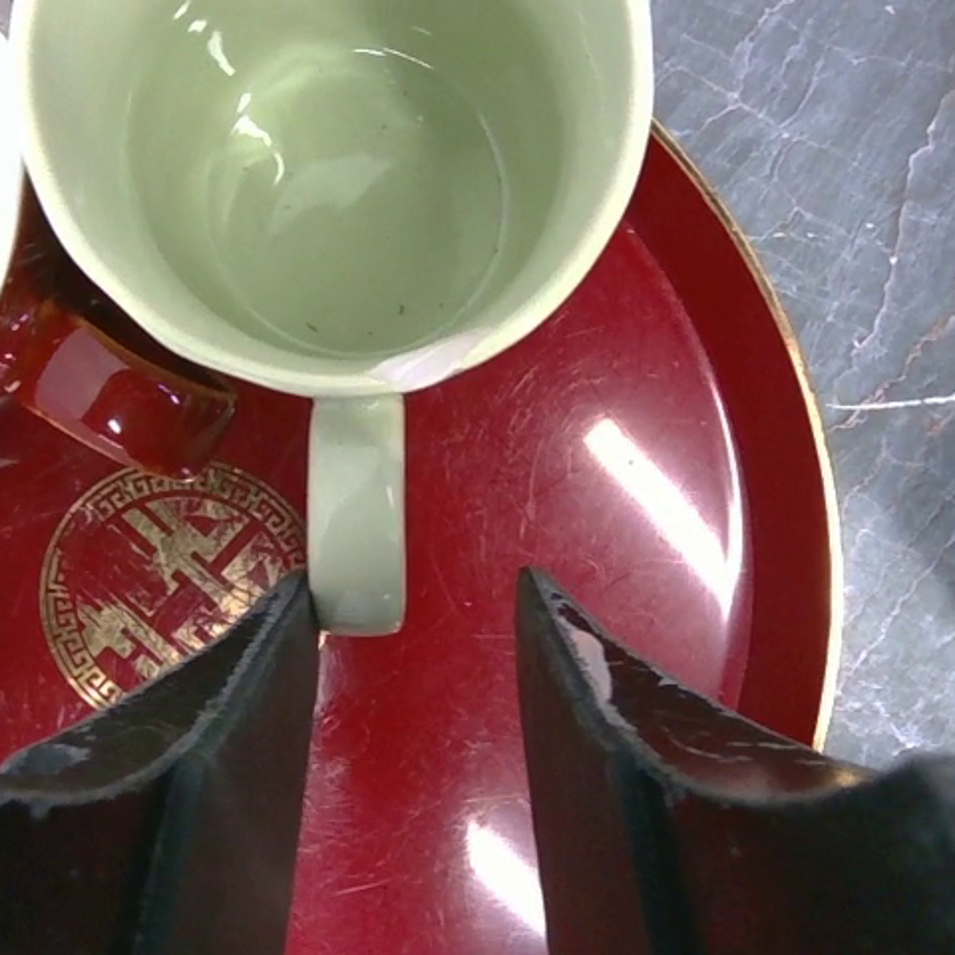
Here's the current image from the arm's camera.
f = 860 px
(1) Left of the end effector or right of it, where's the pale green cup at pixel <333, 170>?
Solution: Left.
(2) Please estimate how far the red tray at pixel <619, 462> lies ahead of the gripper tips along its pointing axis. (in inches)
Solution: Approximately 2.2 inches.
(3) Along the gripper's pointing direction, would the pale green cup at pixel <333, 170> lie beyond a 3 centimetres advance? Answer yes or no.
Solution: Yes.
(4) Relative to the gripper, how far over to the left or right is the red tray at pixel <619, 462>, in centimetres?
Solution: Right: 5.0 centimetres.
